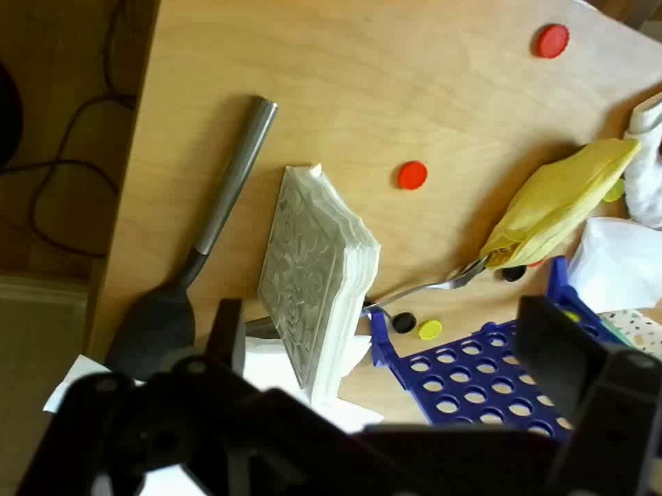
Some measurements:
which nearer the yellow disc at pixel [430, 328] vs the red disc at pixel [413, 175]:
The red disc
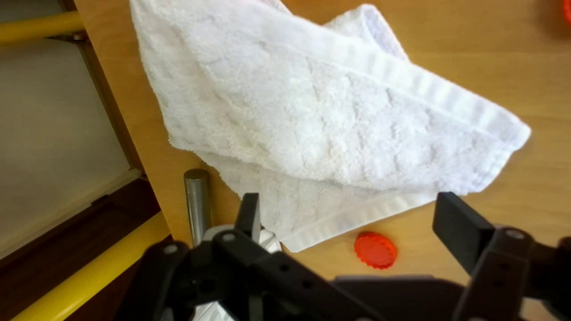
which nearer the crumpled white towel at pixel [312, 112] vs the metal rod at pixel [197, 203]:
The crumpled white towel
